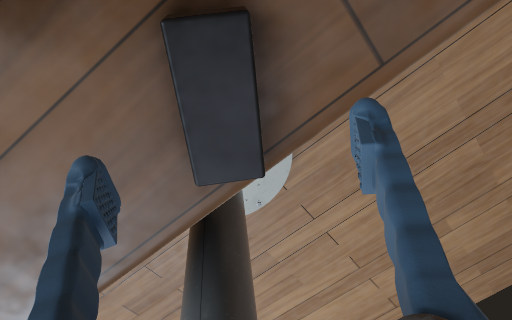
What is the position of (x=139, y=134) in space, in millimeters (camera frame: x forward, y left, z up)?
(242, 82, 18)

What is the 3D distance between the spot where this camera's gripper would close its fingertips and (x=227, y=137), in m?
0.05

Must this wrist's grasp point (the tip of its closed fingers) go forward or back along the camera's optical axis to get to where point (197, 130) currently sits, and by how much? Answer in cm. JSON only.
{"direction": "forward", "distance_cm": 4.2}

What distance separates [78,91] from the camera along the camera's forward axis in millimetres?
224

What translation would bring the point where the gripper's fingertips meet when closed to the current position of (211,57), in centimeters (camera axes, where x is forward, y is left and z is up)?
(2.1, 1.3, 5.6)

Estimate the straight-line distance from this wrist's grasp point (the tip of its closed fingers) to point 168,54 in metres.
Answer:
0.07

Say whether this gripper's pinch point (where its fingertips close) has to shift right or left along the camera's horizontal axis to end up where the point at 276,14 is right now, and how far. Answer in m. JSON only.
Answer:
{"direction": "right", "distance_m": 0.026}

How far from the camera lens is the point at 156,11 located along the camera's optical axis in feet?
0.67

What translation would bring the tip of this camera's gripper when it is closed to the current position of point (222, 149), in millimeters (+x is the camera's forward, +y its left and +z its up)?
(50, 9, 4)

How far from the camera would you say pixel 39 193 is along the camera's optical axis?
257 millimetres

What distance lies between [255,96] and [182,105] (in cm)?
4.5

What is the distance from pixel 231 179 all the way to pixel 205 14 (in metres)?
0.11

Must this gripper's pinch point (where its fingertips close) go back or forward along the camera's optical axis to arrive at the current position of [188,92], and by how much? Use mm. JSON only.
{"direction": "forward", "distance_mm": 29}

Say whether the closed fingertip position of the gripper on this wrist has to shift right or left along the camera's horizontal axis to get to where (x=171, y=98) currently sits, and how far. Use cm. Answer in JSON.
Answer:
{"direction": "left", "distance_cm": 4.4}

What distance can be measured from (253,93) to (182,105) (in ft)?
0.14

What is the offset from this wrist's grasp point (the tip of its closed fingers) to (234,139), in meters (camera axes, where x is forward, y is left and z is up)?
(0.047, 0.001, 0.010)

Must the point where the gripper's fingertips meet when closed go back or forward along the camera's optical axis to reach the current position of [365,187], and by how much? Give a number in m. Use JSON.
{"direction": "back", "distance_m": 0.030}

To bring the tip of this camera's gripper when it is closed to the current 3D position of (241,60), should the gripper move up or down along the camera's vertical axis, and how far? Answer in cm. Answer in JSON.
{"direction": "up", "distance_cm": 5.5}

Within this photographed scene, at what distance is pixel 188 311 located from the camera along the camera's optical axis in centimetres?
63.1

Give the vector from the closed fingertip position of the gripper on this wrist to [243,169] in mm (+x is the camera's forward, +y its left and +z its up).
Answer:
(59, -4, -10)
